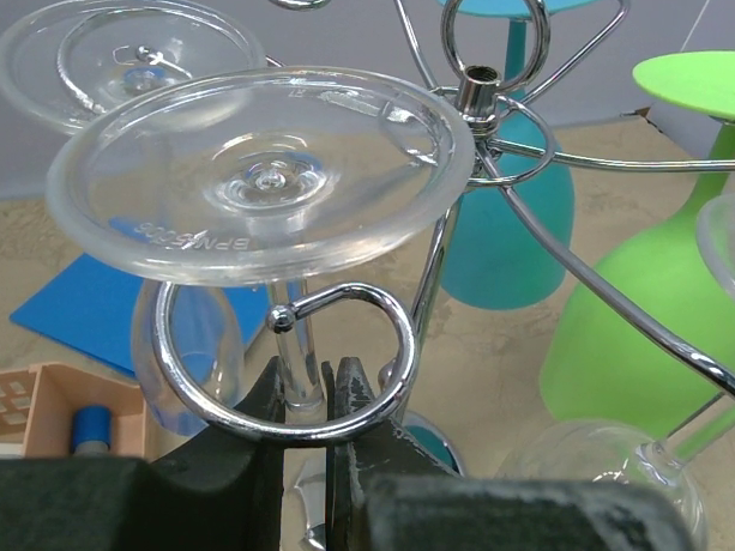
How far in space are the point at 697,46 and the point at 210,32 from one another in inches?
36.33

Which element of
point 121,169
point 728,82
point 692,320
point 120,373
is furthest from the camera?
point 120,373

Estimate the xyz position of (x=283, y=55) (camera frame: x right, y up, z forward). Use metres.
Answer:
(-0.102, 0.266, 0.621)

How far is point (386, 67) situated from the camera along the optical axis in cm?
68.3

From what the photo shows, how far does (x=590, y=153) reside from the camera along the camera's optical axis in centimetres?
78.3

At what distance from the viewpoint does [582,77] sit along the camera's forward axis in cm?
81.6

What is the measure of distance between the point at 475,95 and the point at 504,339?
0.395 meters

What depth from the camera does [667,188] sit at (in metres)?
0.733

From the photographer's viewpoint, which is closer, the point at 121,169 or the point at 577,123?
the point at 121,169

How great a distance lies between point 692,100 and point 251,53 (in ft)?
0.463

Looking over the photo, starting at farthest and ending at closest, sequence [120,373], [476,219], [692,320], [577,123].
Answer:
1. [577,123]
2. [120,373]
3. [476,219]
4. [692,320]

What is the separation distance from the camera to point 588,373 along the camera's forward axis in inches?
9.55

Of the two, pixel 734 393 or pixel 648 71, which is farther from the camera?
pixel 648 71

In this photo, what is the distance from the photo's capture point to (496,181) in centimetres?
15.8

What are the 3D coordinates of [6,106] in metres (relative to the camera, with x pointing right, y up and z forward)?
(-0.397, 0.187, 0.549)

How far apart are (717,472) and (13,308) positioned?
66.2 centimetres

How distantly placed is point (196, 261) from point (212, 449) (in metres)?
0.032

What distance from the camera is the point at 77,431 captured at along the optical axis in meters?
0.385

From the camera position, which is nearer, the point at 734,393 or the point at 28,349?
the point at 734,393

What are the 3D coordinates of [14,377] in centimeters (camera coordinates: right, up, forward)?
(-25.1, -7.3, 35.4)

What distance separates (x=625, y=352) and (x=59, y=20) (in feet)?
0.785

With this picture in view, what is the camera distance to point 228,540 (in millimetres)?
52

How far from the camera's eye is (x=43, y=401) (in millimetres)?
349
